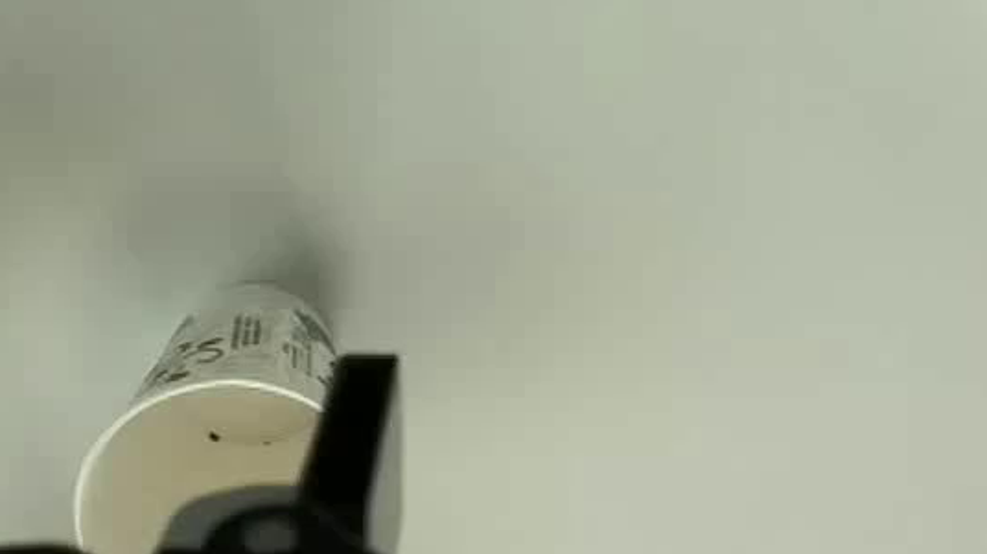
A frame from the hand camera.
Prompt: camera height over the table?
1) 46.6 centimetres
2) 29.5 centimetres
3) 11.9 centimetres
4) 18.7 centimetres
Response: 1

